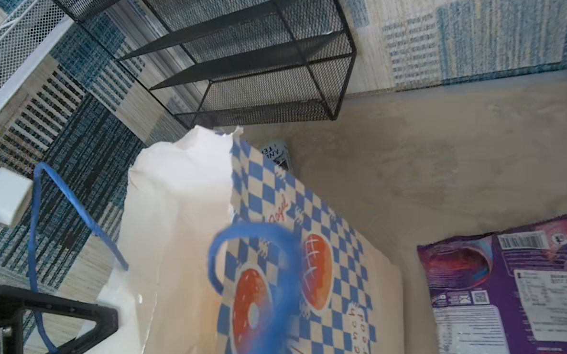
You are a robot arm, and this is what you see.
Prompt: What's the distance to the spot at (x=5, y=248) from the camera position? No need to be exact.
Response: I'd estimate 46 centimetres.

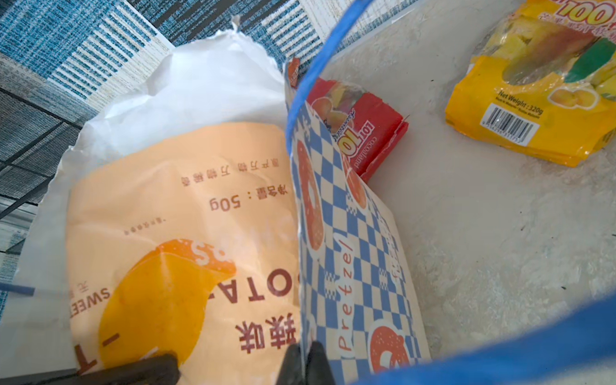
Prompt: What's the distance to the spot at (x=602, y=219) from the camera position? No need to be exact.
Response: I'd estimate 28 centimetres.

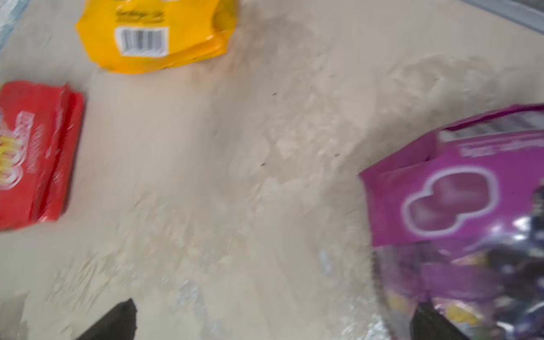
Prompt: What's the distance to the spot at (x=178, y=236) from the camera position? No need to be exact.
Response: I'd estimate 26 centimetres.

